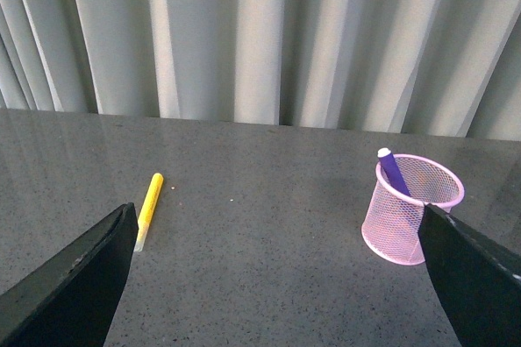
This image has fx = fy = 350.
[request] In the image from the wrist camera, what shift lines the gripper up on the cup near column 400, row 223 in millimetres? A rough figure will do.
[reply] 159 mm to the right; 188 mm down
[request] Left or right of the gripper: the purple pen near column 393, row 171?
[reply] right
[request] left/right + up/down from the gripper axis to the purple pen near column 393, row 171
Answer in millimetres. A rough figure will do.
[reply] 158 mm to the right; 149 mm down
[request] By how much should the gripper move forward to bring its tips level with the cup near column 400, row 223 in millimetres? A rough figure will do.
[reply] approx. 201 mm
